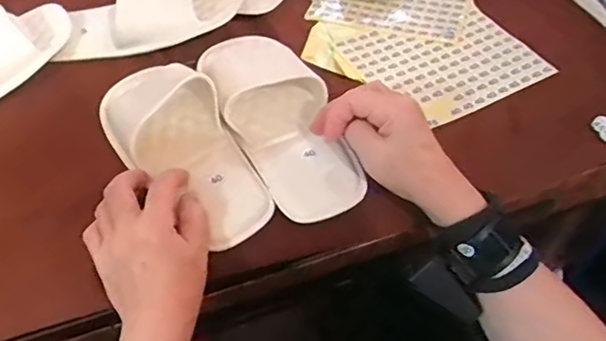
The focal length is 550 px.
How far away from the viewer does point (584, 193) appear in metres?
0.550

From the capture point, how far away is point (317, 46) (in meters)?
0.579

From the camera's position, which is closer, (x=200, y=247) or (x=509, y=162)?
(x=200, y=247)

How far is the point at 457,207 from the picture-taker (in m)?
0.426

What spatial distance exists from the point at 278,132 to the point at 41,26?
0.989 ft

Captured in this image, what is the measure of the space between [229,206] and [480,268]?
0.207 meters

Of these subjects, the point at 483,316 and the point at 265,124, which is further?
the point at 265,124

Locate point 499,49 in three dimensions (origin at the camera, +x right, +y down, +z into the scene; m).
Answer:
(0.202, -0.125, 0.564)

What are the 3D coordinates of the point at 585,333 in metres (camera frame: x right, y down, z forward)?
(0.218, 0.126, 0.422)

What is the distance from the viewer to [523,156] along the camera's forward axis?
1.748 ft

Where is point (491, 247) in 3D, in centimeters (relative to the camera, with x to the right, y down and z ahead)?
(14.6, 6.0, 42.5)

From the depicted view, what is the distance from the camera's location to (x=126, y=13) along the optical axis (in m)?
0.574

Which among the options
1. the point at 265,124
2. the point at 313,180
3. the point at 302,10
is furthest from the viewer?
the point at 302,10

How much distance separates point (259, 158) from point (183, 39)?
17.9 centimetres

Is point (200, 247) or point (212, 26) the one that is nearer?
point (200, 247)

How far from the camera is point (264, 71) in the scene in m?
0.534

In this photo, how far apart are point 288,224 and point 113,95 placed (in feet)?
0.768

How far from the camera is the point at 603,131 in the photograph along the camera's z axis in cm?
49.4

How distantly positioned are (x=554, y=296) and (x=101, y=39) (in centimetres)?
51.1

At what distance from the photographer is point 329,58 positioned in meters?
0.560

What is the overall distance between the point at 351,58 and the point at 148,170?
0.768 ft

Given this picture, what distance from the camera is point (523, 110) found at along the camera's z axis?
1.716ft

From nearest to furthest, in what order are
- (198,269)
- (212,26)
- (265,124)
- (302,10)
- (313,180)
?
(198,269) → (313,180) → (265,124) → (212,26) → (302,10)
